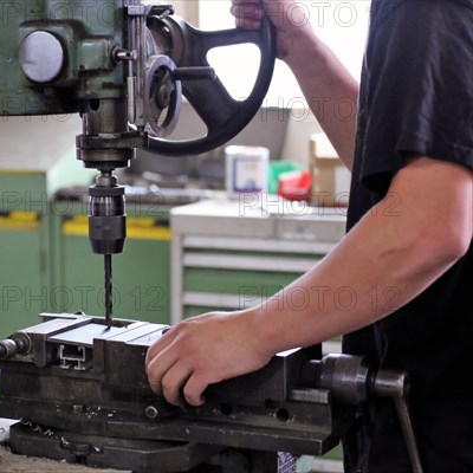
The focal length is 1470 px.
[INFO] the white container compared to the drill bit, nearer: the drill bit
[INFO] closer to viewer the handwheel at (212,90) vs the spot at (169,388): the spot at (169,388)
[INFO] the spot at (147,303) observed depth: 3.8m
[INFO] the spot at (325,82) distance from viewpoint: 2.3m
